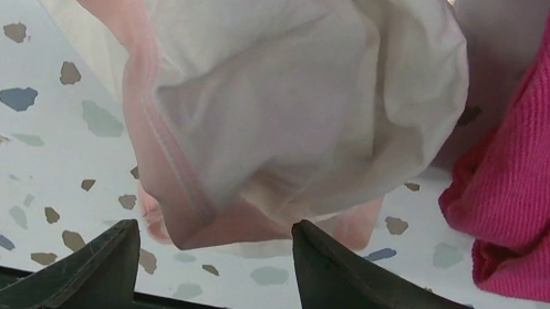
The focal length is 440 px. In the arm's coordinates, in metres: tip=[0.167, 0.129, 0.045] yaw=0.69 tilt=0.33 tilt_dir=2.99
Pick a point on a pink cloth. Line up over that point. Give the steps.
Pink cloth: pixel (502, 199)
Spot straight below the gripper: (235, 163)
Error right in the picture ≈ 0.082 m
Error up in the picture ≈ 0.027 m, after correcting for the viewing angle (in raw pixels, the point is below the landing spot)
Picture right, in the arm's axes = (cos(yaw), sin(yaw)) = (cos(0.69), sin(0.69)) = (0.771, 0.637)
Picture up, in the arm's axes = (-sin(yaw), cos(yaw)) = (-0.637, 0.771)
Move = error right × picture right + error up × picture up = 0.082 × (0.771, 0.637) + 0.027 × (-0.637, 0.771) = (0.046, 0.073) m
Target = tip + move = (0.167, 0.129) + (0.046, 0.073) = (0.213, 0.202) m
Length of the move = √(0.046² + 0.073²) = 0.086 m
Lined up before the move (within 0.02 m)? 0.086 ≥ 0.02, so no
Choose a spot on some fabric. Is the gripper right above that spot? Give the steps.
Fabric: pixel (283, 67)
Spot straight below the gripper: (235, 163)
Error right in the picture ≈ 0.019 m
Error up in the picture ≈ 0.061 m
Picture right, in the arm's axes = (cos(yaw), sin(yaw)) = (cos(0.69), sin(0.69)) = (0.771, 0.637)
Picture up, in the arm's axes = (-sin(yaw), cos(yaw)) = (-0.637, 0.771)
Move = error right × picture right + error up × picture up = 0.019 × (0.771, 0.637) + 0.061 × (-0.637, 0.771) = (-0.024, 0.059) m
Target = tip + move = (0.167, 0.129) + (-0.024, 0.059) = (0.143, 0.188) m
Length of the move = √((-0.024)² + 0.059²) = 0.064 m
Lined up (within 0.02 m)? 0.064 ≥ 0.02, so no
